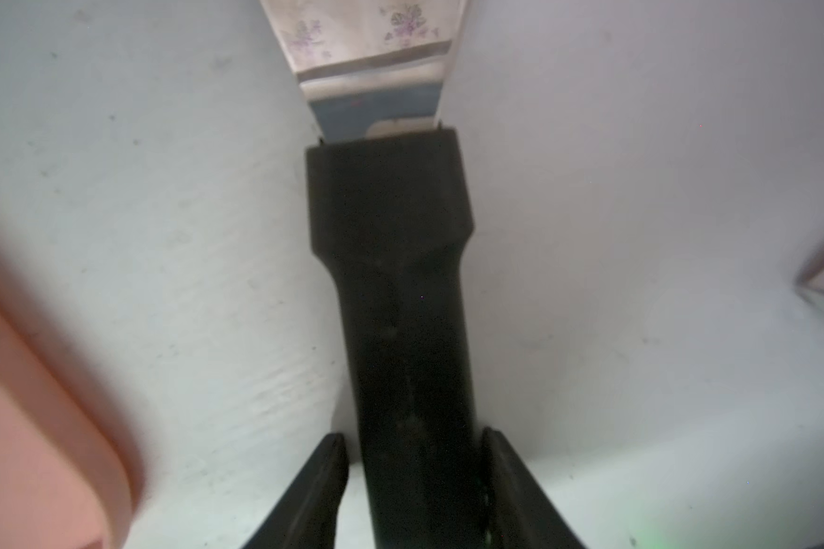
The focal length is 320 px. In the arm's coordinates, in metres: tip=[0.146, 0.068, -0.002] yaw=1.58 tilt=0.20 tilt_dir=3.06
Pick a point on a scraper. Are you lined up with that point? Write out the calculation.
Scraper: at (367, 43)
Where the gripper would land: (408, 448)
Gap right in the image ≈ -0.010 m
Gap up in the image ≈ 0.098 m
Image right, in the arm's axes = (cos(yaw), sin(yaw)) = (cos(1.58), sin(1.58)) = (-0.009, 1.000)
Image up, in the arm's axes = (-sin(yaw), cos(yaw)) = (-1.000, -0.009)
Move = gap right × image right + gap up × image up = -0.010 × (-0.009, 1.000) + 0.098 × (-1.000, -0.009) = (-0.098, -0.011) m
Target = tip + move = (0.146, 0.068) + (-0.098, -0.011) = (0.048, 0.057) m
Length of the move = √((-0.098)² + (-0.011)²) = 0.099 m
Lined up (within 0.02 m)? 0.099 ≥ 0.02, so no
